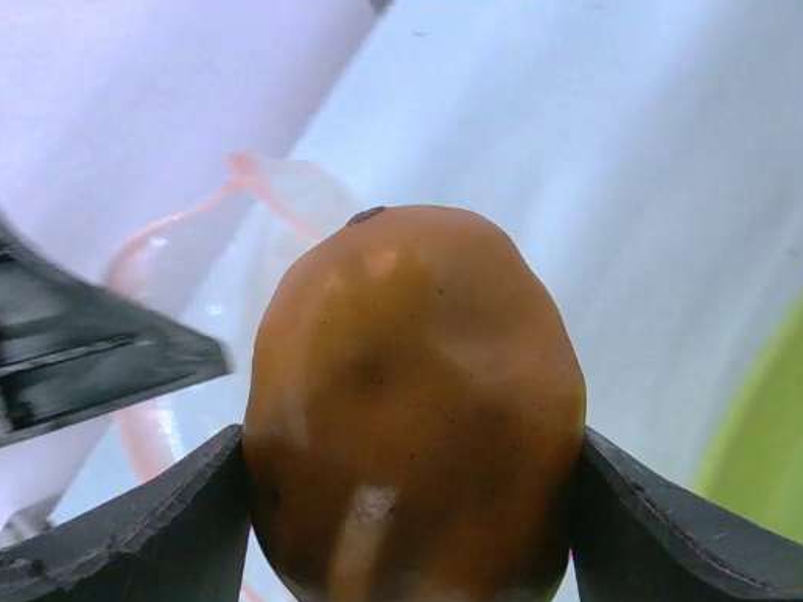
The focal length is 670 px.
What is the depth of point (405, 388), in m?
0.109
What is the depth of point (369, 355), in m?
0.110
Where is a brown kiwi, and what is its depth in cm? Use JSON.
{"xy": [414, 425], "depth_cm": 11.0}
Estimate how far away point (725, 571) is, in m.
0.072
